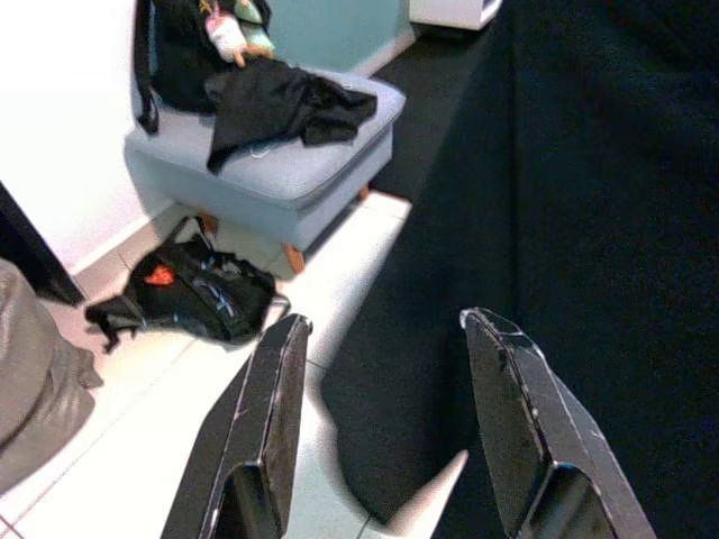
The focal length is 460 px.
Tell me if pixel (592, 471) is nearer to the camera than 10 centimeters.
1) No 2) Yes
2
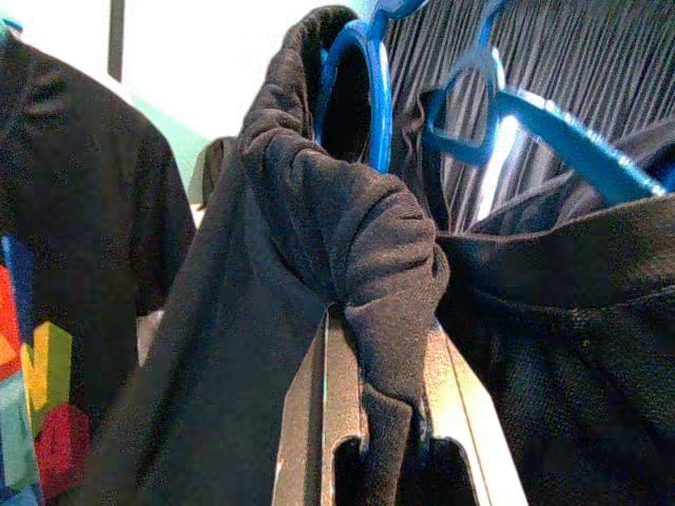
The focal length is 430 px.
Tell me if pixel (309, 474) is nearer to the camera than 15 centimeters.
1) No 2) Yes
2
